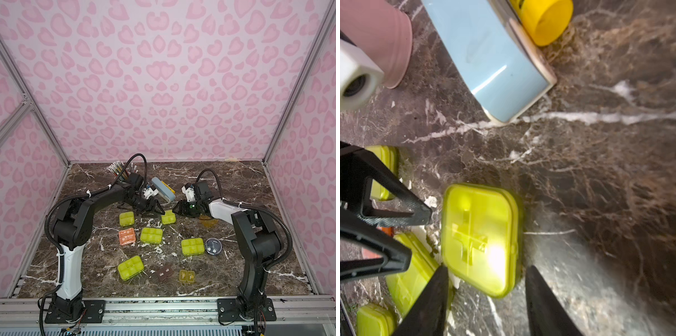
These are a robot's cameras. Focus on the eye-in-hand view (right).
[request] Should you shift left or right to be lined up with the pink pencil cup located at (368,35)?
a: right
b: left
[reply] b
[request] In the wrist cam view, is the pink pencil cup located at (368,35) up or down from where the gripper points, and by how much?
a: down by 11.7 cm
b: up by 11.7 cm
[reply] b
